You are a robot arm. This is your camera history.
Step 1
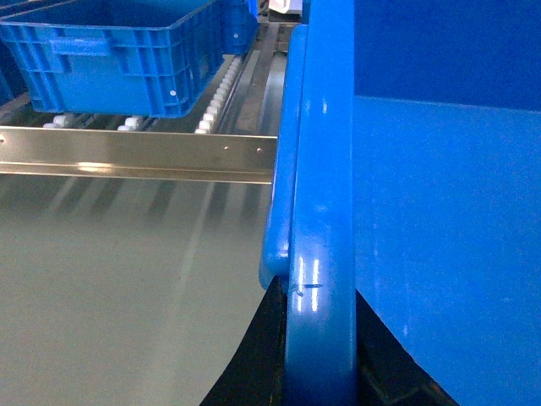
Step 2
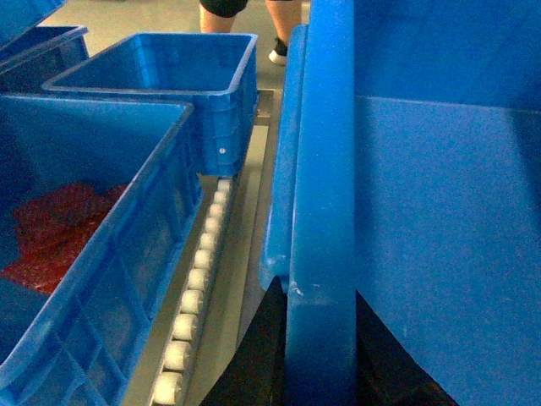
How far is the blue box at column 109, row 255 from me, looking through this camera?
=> around 30.5 cm
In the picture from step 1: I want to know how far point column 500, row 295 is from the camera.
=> around 23.9 cm
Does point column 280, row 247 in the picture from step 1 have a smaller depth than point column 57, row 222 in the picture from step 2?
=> yes
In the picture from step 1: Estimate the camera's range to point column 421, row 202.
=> around 26.5 cm
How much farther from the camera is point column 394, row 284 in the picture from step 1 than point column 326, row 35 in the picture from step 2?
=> 12.2 cm
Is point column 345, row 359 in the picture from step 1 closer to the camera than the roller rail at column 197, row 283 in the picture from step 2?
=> yes
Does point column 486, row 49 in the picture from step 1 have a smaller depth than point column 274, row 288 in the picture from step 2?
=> no
